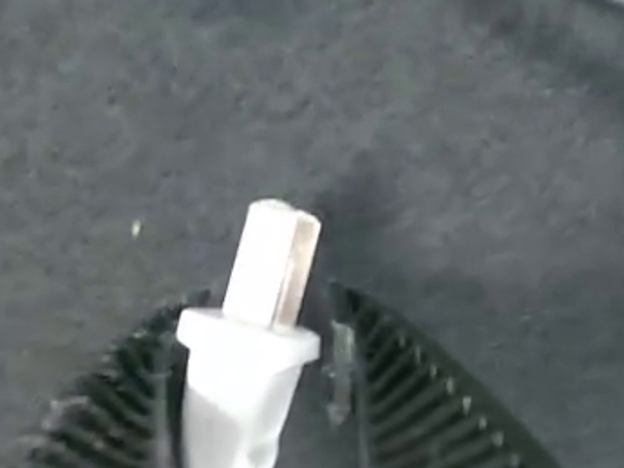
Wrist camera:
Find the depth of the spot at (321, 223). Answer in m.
Around 0.127 metres.
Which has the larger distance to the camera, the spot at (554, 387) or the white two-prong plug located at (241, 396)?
The spot at (554, 387).
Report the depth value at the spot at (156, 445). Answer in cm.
Around 9.8 centimetres.
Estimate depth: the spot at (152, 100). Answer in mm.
Around 117 millimetres.
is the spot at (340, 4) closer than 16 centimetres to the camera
Yes.
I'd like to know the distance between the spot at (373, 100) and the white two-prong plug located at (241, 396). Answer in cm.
Around 4.6 centimetres.
